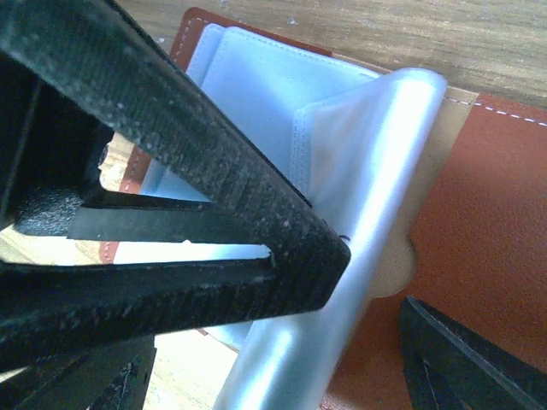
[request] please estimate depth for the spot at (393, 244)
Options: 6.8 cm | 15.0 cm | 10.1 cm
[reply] 10.1 cm
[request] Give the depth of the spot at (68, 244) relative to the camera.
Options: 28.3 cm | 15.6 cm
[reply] 15.6 cm
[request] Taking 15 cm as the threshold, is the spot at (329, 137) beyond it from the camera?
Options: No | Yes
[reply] No
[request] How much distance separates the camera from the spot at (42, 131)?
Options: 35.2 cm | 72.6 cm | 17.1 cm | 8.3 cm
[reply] 8.3 cm
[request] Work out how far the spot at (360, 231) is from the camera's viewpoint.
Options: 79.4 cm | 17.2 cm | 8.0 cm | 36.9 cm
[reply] 8.0 cm
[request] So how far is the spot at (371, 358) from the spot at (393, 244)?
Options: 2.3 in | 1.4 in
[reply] 1.4 in
